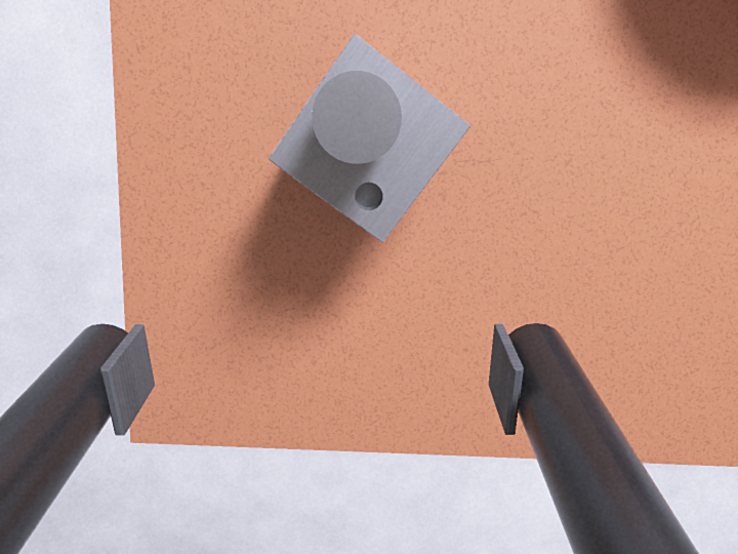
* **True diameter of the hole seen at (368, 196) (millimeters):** 13
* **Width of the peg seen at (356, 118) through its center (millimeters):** 31
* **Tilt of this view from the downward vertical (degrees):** 14
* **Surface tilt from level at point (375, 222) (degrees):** 0
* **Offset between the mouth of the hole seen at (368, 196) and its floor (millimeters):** 13
